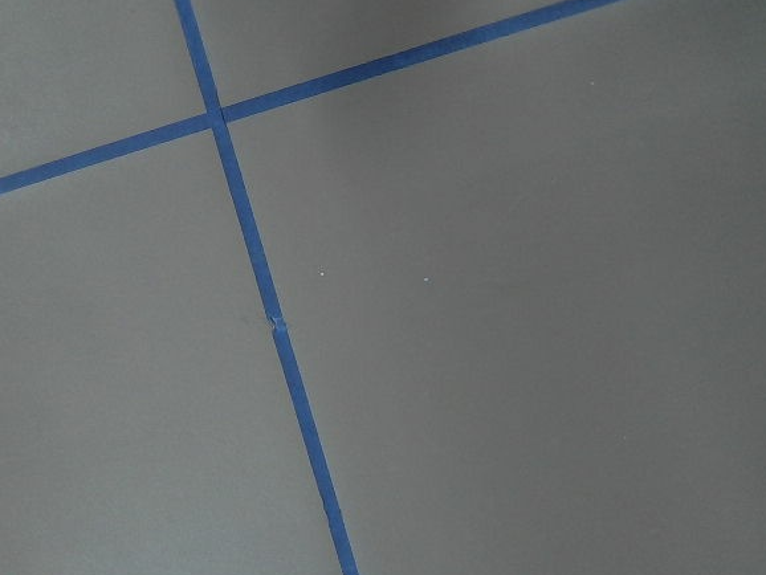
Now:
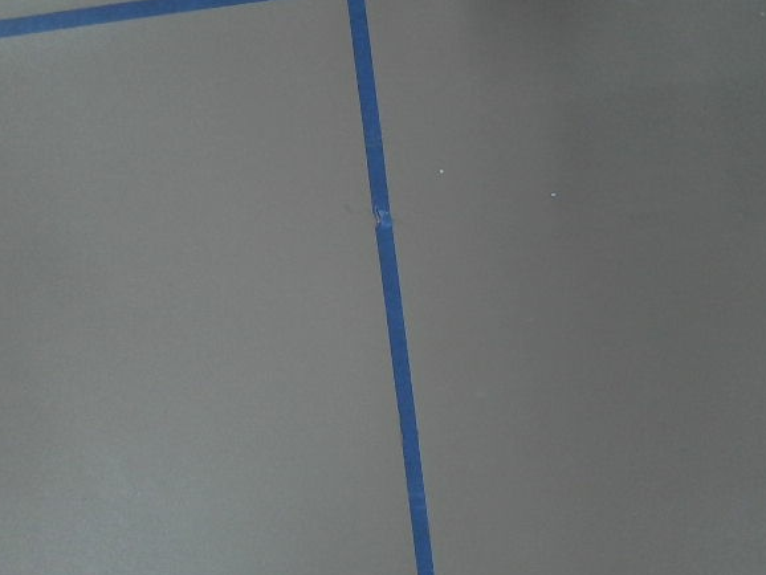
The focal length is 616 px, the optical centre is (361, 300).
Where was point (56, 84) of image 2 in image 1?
out of view
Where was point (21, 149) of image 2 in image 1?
out of view
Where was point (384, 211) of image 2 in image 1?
[278, 317]
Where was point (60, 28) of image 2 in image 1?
out of view
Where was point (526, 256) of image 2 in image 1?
[412, 337]
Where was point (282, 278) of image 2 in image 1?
[197, 390]
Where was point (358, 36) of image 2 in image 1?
[228, 166]
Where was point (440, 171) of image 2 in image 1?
[321, 274]
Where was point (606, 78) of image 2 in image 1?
[457, 167]
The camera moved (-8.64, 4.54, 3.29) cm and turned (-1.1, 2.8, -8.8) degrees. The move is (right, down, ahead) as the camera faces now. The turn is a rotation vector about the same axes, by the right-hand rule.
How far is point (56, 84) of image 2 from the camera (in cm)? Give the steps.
Match in image 1: out of view, so can't triangulate
Depth by eye ≈ 35.3 cm
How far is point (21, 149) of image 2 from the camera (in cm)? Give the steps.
Match in image 1: out of view, so can't triangulate
Depth by eye ≈ 35.6 cm
